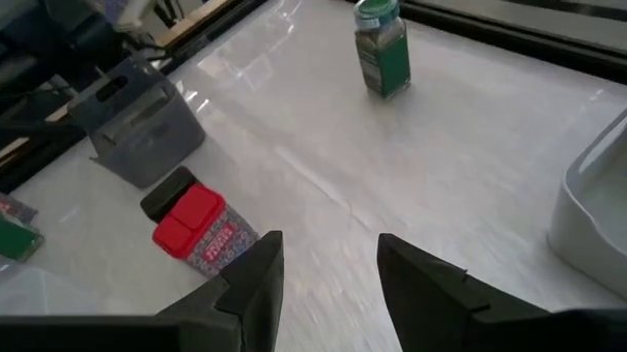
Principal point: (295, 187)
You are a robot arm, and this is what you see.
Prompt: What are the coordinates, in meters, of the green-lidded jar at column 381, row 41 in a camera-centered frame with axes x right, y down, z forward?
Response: (0.088, -0.161, 0.367)

